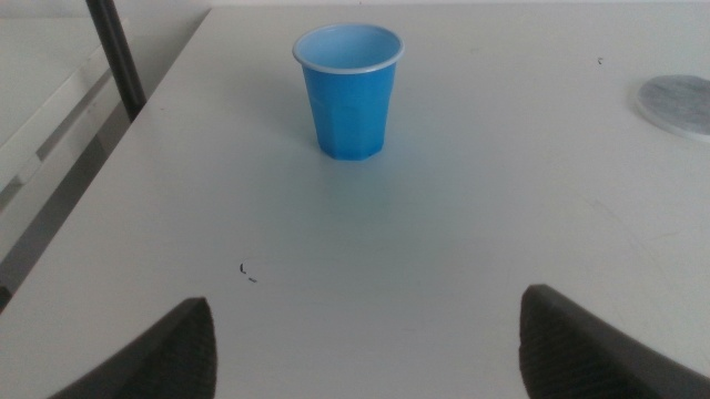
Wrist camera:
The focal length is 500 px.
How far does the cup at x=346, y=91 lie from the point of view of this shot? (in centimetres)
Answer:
Close to 32.6cm.
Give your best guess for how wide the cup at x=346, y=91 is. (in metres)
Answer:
Somewhere near 0.060m.
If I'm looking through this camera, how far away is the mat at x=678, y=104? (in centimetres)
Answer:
Looks like 40.5cm.
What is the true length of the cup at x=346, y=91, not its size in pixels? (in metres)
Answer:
close to 0.095m
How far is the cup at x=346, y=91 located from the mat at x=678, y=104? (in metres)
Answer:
Estimated: 0.276m.
